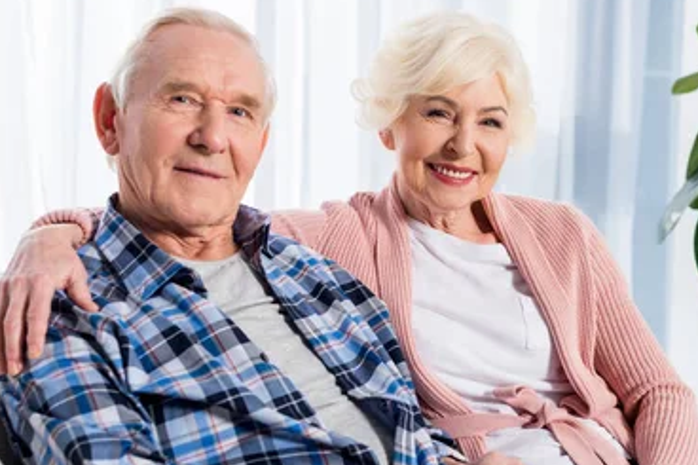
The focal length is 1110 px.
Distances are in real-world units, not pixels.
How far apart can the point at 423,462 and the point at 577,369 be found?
1.15ft

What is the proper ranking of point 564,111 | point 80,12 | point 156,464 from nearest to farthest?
point 156,464 < point 80,12 < point 564,111

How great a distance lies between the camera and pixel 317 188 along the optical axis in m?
2.99

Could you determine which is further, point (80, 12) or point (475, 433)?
point (80, 12)

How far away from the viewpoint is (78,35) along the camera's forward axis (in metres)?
2.64

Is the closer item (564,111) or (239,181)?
(239,181)

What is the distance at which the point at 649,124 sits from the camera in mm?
3367

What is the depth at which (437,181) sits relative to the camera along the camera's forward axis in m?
1.85

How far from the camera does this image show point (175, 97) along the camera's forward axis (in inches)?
62.6

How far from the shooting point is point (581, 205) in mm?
3330

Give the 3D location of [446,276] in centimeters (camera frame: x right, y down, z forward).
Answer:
(16, 7, 185)

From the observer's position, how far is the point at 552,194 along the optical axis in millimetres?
3287

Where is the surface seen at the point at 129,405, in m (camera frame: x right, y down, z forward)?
(-0.26, 0.21, 1.35)

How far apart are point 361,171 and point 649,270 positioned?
3.33 ft

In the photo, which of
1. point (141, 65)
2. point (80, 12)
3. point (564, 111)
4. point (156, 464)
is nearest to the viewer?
point (156, 464)

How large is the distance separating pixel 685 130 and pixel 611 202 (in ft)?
1.40

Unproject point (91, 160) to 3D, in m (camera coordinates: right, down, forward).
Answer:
(-0.62, -0.17, 2.71)

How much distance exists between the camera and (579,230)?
6.23 ft

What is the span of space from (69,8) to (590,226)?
138 cm

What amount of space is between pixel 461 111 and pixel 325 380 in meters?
0.52

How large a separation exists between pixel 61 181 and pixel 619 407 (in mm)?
1482

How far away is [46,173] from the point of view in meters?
2.70

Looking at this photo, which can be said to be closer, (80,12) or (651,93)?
(80,12)
